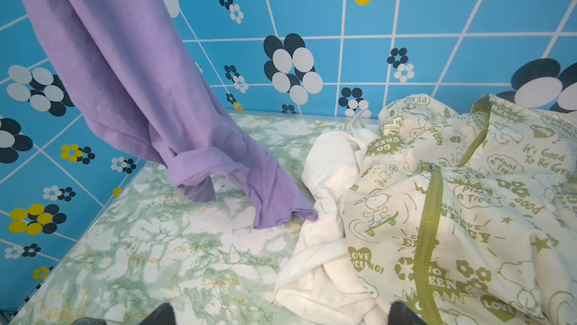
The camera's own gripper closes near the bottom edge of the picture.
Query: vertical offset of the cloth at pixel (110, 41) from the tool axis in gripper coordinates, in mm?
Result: up by 111
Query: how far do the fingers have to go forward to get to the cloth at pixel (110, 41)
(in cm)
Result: 19.7
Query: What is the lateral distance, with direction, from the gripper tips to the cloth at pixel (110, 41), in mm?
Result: left by 166
